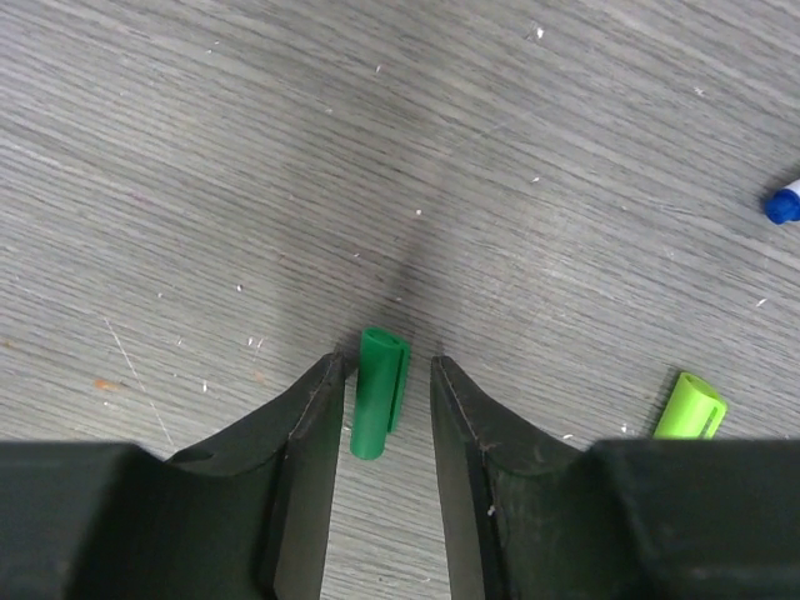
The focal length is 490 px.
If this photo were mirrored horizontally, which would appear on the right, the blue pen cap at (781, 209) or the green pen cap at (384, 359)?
the green pen cap
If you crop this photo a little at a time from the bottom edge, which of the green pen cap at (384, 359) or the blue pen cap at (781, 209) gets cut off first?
the green pen cap
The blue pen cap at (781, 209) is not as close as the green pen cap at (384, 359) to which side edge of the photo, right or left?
left
